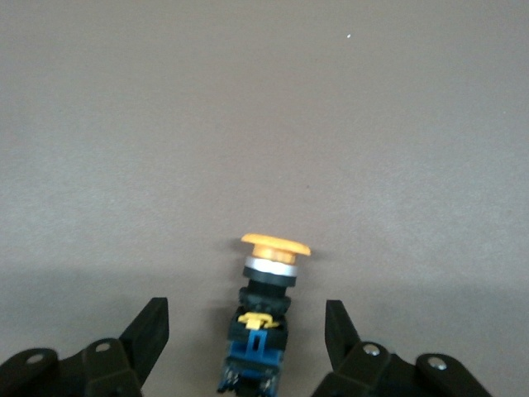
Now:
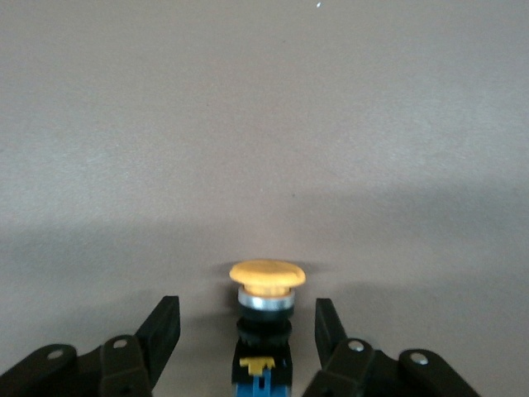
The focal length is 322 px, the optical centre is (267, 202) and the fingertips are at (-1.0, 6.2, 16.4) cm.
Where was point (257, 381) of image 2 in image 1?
[252, 338]
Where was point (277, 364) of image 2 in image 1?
[274, 324]
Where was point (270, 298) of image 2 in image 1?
[276, 262]
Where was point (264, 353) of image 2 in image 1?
[264, 312]
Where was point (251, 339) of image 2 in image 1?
[251, 301]
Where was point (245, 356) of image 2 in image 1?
[244, 313]
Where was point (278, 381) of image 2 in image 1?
[273, 345]
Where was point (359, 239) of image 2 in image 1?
[365, 235]
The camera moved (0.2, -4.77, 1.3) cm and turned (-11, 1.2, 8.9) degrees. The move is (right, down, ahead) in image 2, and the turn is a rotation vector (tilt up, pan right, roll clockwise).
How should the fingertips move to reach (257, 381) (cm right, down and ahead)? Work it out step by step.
Match in image 1: (252, 338)
Lens distortion: small
Without the rotation = (252, 338) rotated by (11, -1.2, -8.9) degrees = (262, 271)
Parallax in y = 271 - 381 = -110 px
Pixels from centre = 271 - 202 = 69 px
Depth = (focal length * move down - pixels from centre * move ahead) / parallax = (322 * (-4.77) - 69 * 1.3) / (-110) = (-1535.94 - 89.7) / (-110) = -1625.64 / (-110) = 14.8 cm
Right of the camera = (x - centre x) * depth / focal length = (257 - 267) * 14.8 / 322 = -0.5 cm
Down from the camera = (y - centre y) * depth / focal length = (381 - 202) * 14.8 / 322 = 8.2 cm
From the fingertips = (right, down, depth) - fingertips = (-0.5, 8.2, 14.8) - (-1.0, 6.2, 16.4) = (0.5, 2.0, -1.6) cm
Would the fingertips close on that exact spot? no
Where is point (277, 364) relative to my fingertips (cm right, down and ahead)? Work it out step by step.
Match in image 1: (274, 324)
Lens distortion: small
Without the rotation = (274, 324) rotated by (11, -1.2, -8.9) degrees = (280, 256)
Parallax in y = 256 - 364 = -108 px
Pixels from centre = 256 - 202 = 54 px
Depth = (focal length * move down - pixels from centre * move ahead) / parallax = (322 * (-4.77) - 54 * 1.3) / (-108) = (-1535.94 - 70.2) / (-108) = -1606.14 / (-108) = 14.9 cm
Right of the camera = (x - centre x) * depth / focal length = (277 - 267) * 14.9 / 322 = 0.5 cm
Down from the camera = (y - centre y) * depth / focal length = (364 - 202) * 14.9 / 322 = 7.5 cm
From the fingertips = (right, down, depth) - fingertips = (0.5, 7.5, 14.9) - (-1.0, 6.2, 16.4) = (1.5, 1.3, -1.5) cm
Would the fingertips close on that exact spot? maybe
